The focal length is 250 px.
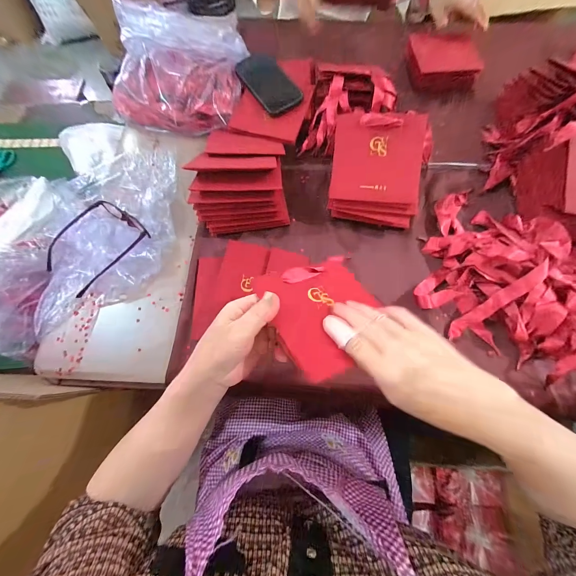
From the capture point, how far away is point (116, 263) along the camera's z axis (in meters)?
0.387

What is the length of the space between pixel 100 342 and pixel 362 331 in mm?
394

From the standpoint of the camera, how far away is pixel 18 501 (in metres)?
0.313

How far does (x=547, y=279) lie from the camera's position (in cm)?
35.6

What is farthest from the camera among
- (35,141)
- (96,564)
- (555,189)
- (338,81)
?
(35,141)

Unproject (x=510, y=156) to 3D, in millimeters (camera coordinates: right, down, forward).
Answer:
(433, -256, 477)

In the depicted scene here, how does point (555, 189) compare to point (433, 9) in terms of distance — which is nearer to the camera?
point (555, 189)

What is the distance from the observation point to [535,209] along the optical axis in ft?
1.375

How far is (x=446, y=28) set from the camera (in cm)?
56.2

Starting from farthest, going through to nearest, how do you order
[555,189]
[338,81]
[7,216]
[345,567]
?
1. [7,216]
2. [338,81]
3. [555,189]
4. [345,567]

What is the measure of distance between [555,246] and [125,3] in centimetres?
88.0

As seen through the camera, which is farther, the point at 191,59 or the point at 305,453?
the point at 191,59

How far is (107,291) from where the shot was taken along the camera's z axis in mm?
402

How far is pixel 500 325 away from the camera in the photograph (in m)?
0.390

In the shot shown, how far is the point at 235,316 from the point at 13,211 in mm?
857

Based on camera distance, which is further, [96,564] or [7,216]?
[7,216]

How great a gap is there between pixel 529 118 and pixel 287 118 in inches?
17.96

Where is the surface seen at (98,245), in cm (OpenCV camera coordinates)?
(-30.1, -6.7, 38.9)

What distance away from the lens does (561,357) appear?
0.338m

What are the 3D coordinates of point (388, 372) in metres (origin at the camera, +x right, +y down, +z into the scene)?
(0.086, 0.072, 0.209)

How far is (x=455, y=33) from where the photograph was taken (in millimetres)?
561

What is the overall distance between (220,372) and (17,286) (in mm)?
469

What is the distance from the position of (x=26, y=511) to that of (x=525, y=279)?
0.752m
